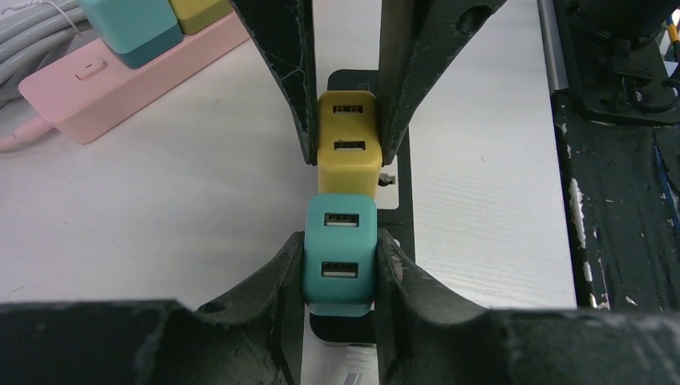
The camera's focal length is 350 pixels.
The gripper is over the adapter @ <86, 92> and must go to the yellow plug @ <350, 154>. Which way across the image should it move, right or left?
right

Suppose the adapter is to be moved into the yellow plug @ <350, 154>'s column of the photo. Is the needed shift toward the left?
no

